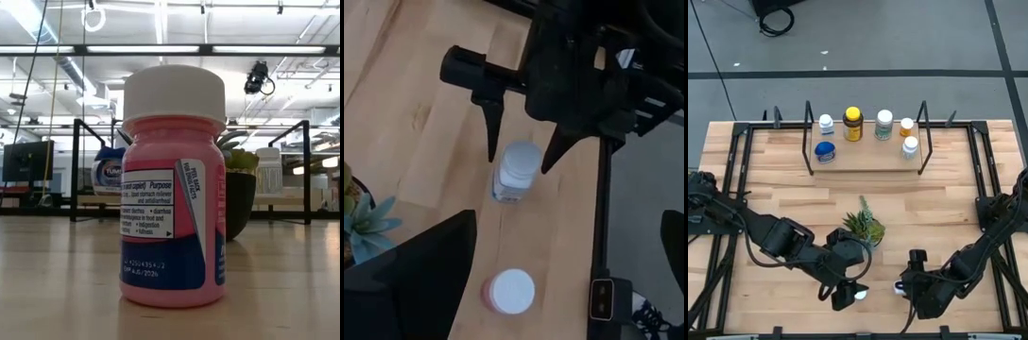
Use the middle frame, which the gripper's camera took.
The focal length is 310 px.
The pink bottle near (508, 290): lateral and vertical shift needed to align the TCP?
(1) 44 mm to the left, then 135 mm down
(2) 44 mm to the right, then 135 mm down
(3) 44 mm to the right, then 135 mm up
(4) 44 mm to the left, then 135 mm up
(1)
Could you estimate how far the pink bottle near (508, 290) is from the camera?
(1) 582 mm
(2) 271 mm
(2)
